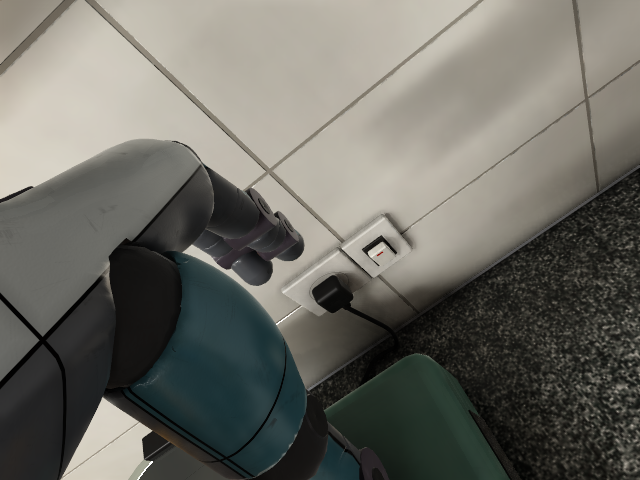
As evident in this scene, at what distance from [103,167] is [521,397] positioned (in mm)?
584

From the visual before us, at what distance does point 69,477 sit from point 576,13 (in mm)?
837

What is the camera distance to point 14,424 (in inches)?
2.50

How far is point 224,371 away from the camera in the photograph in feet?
0.321

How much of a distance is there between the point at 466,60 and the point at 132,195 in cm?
37.3

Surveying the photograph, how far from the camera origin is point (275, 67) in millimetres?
345

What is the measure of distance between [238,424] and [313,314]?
0.488 metres

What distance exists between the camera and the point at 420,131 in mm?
440

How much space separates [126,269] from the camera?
9.1 cm

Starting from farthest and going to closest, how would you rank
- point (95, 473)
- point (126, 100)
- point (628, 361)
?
1. point (95, 473)
2. point (628, 361)
3. point (126, 100)

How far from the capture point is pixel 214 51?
1.055ft

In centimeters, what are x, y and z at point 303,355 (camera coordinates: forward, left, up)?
(64.9, 2.4, -16.5)

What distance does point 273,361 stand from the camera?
0.356ft

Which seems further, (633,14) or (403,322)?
(403,322)

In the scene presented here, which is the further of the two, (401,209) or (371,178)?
(401,209)

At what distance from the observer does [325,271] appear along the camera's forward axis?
521mm

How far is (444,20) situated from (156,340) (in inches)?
14.39

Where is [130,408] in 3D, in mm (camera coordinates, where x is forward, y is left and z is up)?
(96, 40, -35)

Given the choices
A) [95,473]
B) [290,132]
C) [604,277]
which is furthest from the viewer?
[95,473]

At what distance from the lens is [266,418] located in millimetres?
107

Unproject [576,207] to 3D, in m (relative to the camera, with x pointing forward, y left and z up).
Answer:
(0.640, -0.360, 0.046)

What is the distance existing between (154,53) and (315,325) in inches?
15.65

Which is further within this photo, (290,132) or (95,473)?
(95,473)
